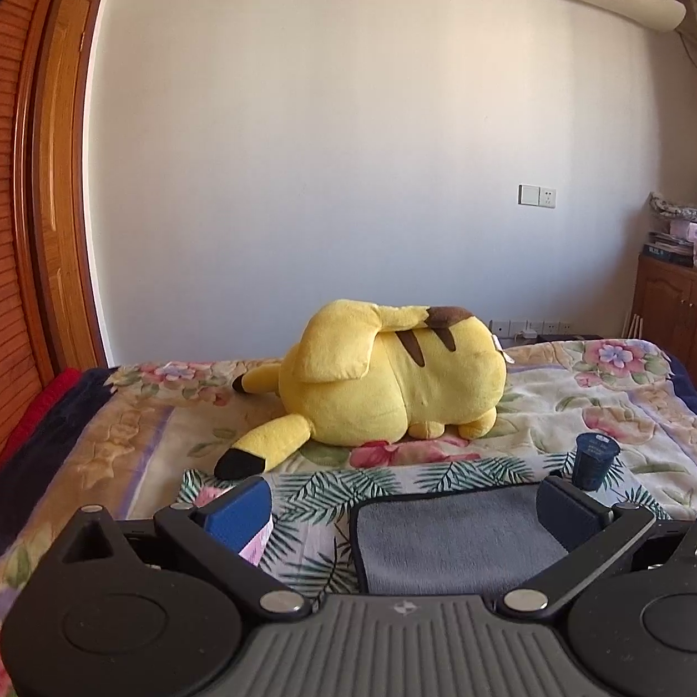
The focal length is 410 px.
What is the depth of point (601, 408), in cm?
78.5
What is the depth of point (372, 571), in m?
0.393
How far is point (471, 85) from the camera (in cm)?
130.0
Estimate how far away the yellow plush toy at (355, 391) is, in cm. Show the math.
Actual span ≈ 23.1 cm
Edges: (340, 300), (364, 443)
Span in pixels = sqrt((364 - 340)^2 + (443 - 300)^2) = 145 px
Distance = focal length * actual span / span in pixels = 410 * 23.1 / 145 = 65.3 cm
